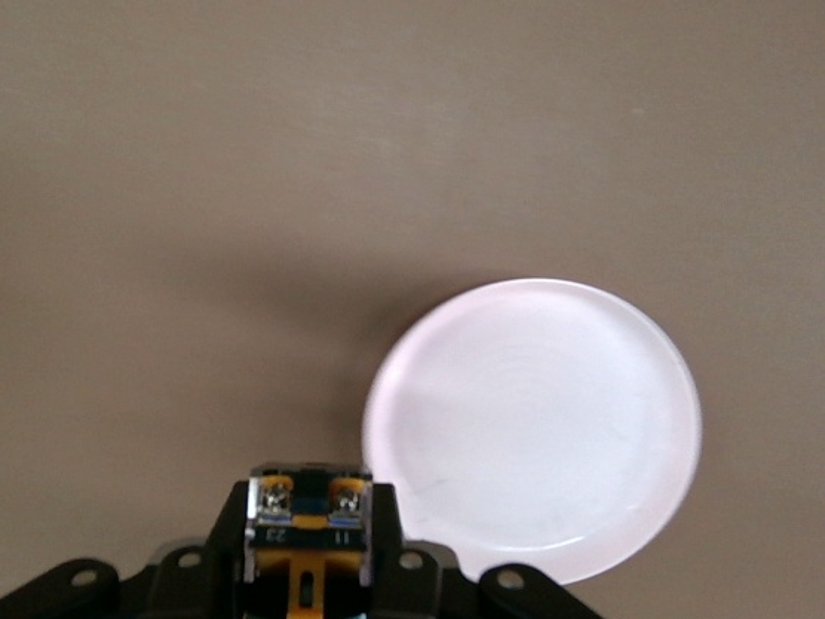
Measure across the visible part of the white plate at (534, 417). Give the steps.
True size: about 18.8 cm
Edge pixels: (366, 421), (699, 438)
Size in the image = sqrt((699 - 366)^2 + (438 - 421)^2) = 333 px
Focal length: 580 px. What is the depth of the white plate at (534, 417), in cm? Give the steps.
Distance from the camera = focal length * true size / size in the image = 580 * 18.8 / 333 = 32.7 cm
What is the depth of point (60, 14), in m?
0.323
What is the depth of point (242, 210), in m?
0.334
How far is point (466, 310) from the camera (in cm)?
32.5
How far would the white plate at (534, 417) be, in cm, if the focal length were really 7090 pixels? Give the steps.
Distance from the camera = focal length * true size / size in the image = 7090 * 18.8 / 333 = 400.3 cm
